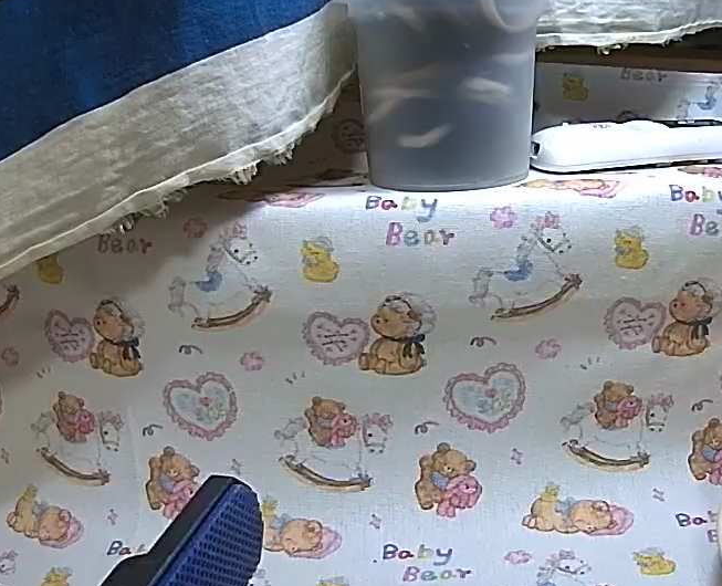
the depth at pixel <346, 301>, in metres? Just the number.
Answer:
0.287
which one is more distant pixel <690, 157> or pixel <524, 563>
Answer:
pixel <690, 157>
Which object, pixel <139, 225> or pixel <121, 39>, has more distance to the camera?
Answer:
pixel <139, 225>
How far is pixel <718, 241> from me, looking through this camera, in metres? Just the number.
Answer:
0.269
